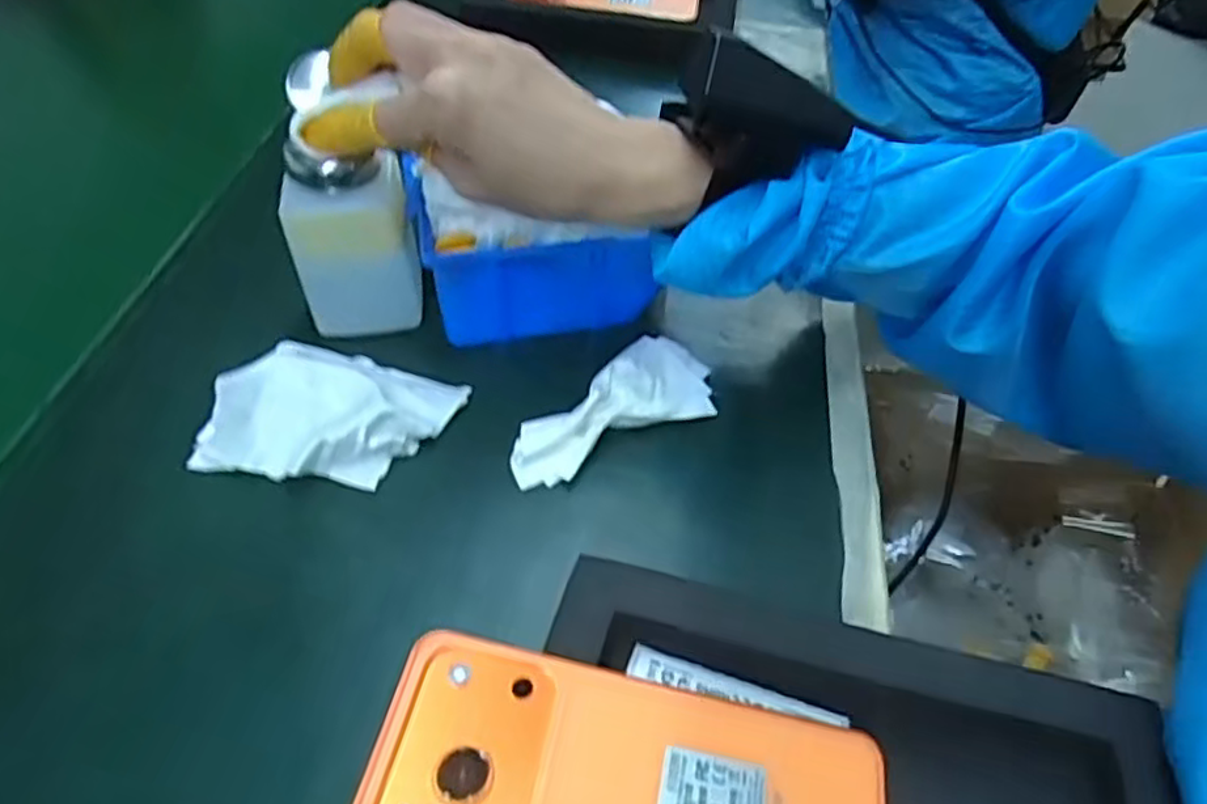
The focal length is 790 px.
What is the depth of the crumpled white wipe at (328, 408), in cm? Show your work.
Edge pixels: (214, 384), (457, 413)
Real span: about 11.0 cm
Span in the image = sqrt((457 - 214)^2 + (413 - 384)^2) = 245 px
Depth = focal length * real span / span in the image = 790 * 11.0 / 245 = 35.5 cm
